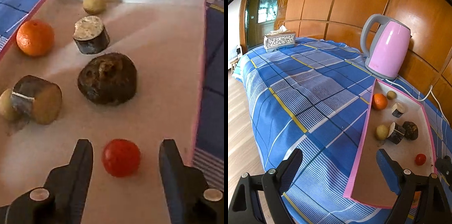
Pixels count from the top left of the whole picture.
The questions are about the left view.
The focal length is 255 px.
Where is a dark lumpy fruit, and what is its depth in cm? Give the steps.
Position in the image: (107, 78)
Endpoints: (77, 79), (137, 79)
Span in the image = 137 - 77 = 60 px
Actual span ~ 4.9 cm
Distance = focal length * actual span / span in the image = 255 * 4.9 / 60 = 20.8 cm
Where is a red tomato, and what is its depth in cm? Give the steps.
Position in the image: (122, 157)
Endpoints: (101, 158), (141, 158)
Span in the image = 141 - 101 = 40 px
Actual span ~ 2.5 cm
Distance = focal length * actual span / span in the image = 255 * 2.5 / 40 = 15.9 cm
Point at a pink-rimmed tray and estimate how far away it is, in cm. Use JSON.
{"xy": [200, 55], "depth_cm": 19.0}
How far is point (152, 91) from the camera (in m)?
0.208
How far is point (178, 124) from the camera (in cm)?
18.4
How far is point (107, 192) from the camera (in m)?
0.159
